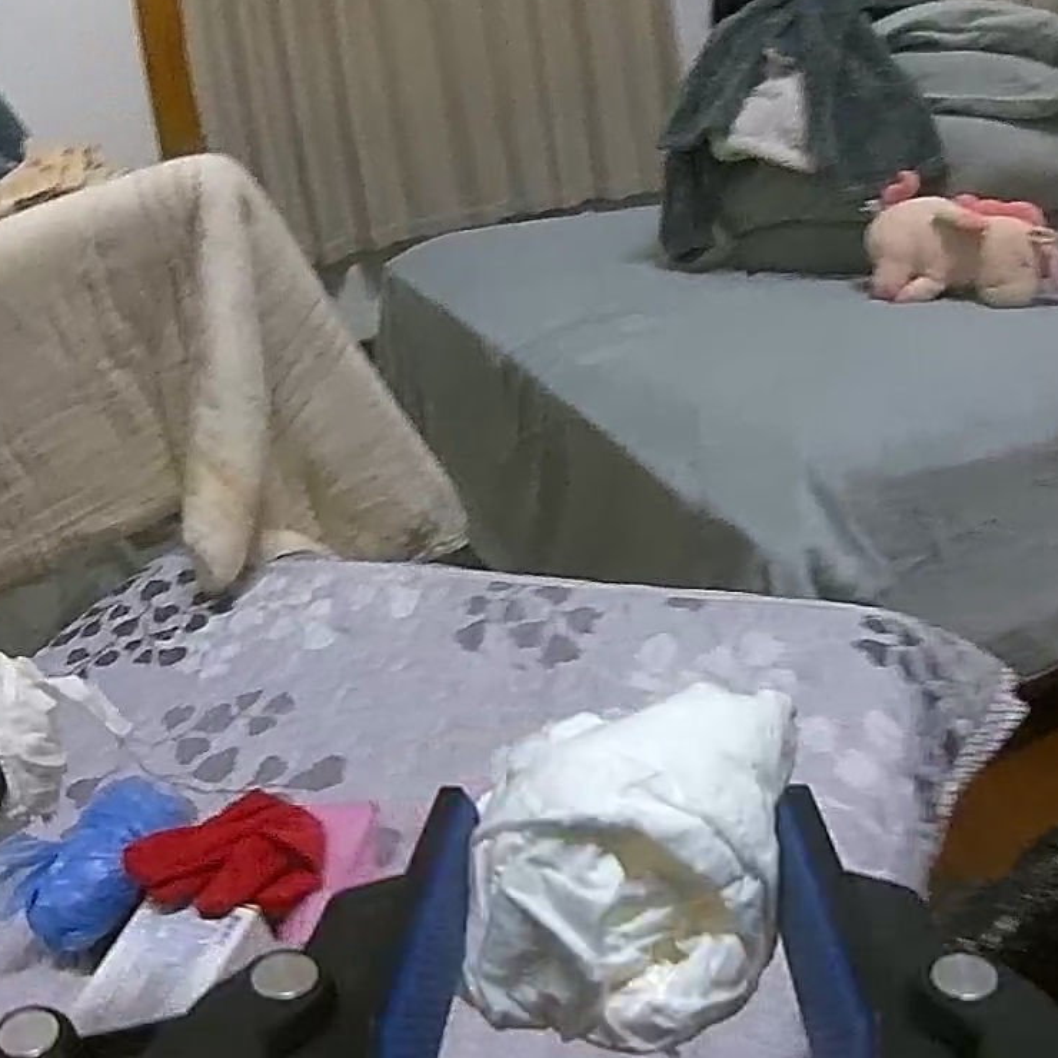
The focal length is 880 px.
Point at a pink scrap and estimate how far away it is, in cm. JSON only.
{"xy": [342, 829], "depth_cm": 35.7}
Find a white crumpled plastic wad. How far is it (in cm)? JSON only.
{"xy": [635, 879], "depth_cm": 10.1}
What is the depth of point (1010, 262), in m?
1.07
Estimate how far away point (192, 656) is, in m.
0.52
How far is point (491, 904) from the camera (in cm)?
10.2
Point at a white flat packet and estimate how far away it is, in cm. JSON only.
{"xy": [163, 957], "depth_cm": 28.3}
